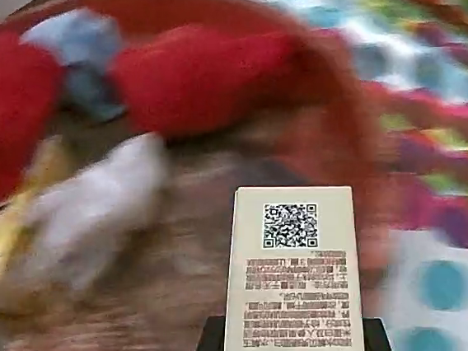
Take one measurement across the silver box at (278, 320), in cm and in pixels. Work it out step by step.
Actual span ≈ 2.8 cm
Endpoints: (226, 320), (362, 320)
Span in the image = 362 − 226 = 136 px
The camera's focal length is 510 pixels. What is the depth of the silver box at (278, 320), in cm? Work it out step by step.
Distance from the camera = focal length × actual span ÷ span in the image = 510 × 2.8 ÷ 136 = 10.5 cm
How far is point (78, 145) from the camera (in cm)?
26.3
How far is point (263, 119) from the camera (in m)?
0.271
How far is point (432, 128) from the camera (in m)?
0.266
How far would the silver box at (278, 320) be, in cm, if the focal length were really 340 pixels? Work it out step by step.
Distance from the camera = focal length × actual span ÷ span in the image = 340 × 2.8 ÷ 136 = 7.0 cm
